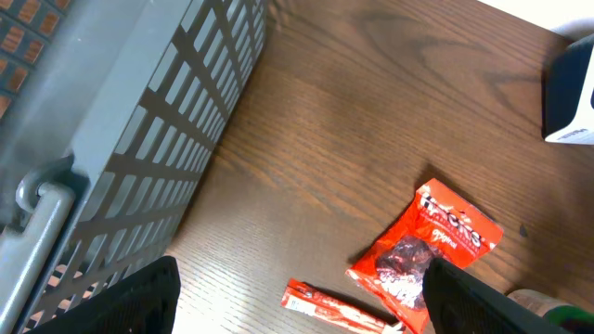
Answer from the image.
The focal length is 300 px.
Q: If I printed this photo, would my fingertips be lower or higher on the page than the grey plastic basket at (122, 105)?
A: Lower.
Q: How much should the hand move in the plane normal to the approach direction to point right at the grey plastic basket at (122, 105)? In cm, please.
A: 6.9 cm to the left and 4.2 cm up.
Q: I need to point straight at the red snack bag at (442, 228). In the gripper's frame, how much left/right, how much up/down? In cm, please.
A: 16.5 cm to the right and 14.4 cm down.
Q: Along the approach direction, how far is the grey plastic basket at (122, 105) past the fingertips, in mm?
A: 47 mm.
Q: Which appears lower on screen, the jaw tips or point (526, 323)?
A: Point (526, 323).
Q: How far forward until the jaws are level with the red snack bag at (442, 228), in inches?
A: 8.2 in.
